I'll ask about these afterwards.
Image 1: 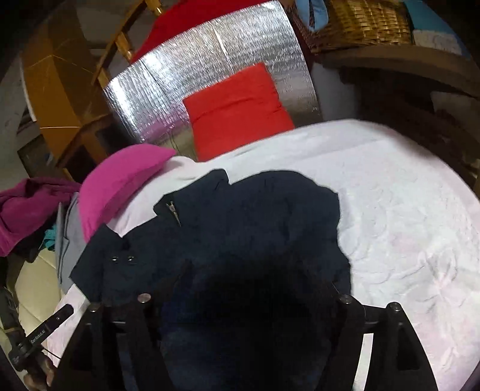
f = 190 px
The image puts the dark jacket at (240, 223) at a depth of 27.6 cm.
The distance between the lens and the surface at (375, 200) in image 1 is 23.7 cm.
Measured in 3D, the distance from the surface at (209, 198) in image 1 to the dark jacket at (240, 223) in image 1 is 10.6 cm.
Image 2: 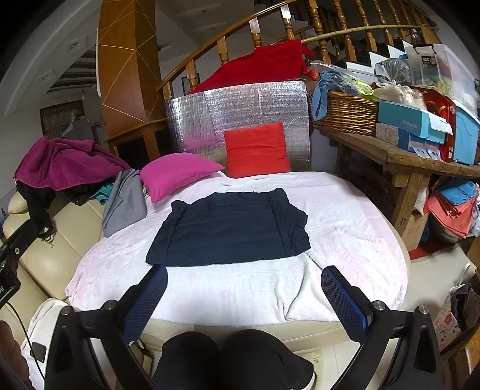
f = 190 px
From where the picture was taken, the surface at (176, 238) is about 53.7 cm away.
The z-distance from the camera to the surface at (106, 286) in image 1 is 26.5 cm.
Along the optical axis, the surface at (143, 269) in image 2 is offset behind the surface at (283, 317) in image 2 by 14.6 cm.
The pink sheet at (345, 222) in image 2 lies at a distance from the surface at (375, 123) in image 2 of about 59.1 cm.
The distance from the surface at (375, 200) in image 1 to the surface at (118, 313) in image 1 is 32.6 cm.
